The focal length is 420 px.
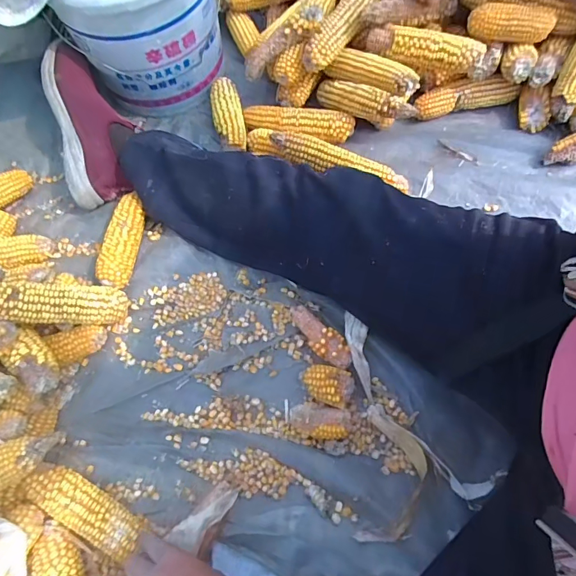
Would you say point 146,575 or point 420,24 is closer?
point 146,575

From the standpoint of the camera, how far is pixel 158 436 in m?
0.546

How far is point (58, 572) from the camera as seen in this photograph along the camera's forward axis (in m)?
0.448

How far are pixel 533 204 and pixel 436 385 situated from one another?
32.7 cm

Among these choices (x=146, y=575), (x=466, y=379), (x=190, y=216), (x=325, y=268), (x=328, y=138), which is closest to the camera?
(x=146, y=575)

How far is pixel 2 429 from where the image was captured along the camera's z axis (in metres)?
0.475

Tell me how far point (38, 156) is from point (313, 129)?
0.469 m

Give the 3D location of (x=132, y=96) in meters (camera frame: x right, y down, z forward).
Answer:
(-0.258, -0.318, 0.700)

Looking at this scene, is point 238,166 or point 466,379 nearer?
point 466,379

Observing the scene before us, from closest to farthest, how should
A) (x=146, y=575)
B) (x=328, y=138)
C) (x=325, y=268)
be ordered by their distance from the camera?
(x=146, y=575), (x=325, y=268), (x=328, y=138)

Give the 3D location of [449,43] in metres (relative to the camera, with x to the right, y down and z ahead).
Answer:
(0.240, -0.362, 0.623)

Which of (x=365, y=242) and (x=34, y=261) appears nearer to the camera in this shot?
(x=365, y=242)

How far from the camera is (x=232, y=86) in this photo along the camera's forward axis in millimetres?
709

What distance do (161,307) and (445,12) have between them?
2.097 feet

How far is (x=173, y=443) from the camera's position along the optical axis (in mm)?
544

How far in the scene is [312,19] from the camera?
0.622m

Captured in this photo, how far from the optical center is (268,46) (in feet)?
2.139

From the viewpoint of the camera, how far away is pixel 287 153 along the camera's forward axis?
62.9 cm

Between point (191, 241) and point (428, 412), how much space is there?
410mm

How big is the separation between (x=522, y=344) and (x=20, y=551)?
0.556 metres

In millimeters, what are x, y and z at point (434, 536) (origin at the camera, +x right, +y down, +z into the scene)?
(168, 285, 481)

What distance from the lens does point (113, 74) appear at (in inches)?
25.89

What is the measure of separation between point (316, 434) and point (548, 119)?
0.603 metres
